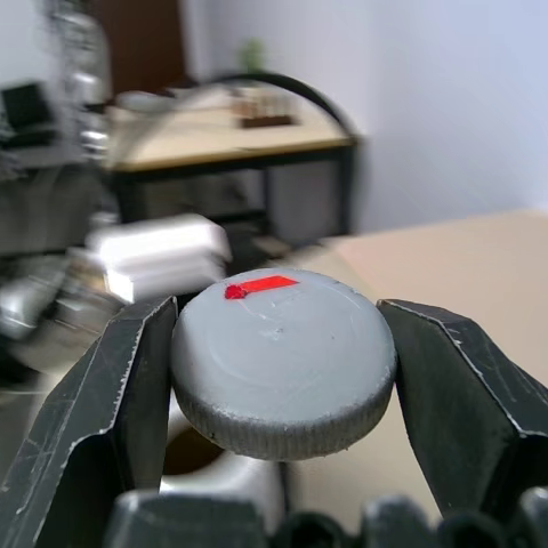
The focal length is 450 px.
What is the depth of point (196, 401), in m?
0.080
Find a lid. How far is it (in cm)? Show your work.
Pixel: (282, 360)
Edges: (171, 364), (395, 364)
Apparent span = 395 - 171 = 224 px
True span: about 4.2 cm
Distance = focal length * true span / apparent span = 450 * 4.2 / 224 = 8.4 cm
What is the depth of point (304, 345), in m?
0.090
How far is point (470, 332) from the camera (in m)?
0.074
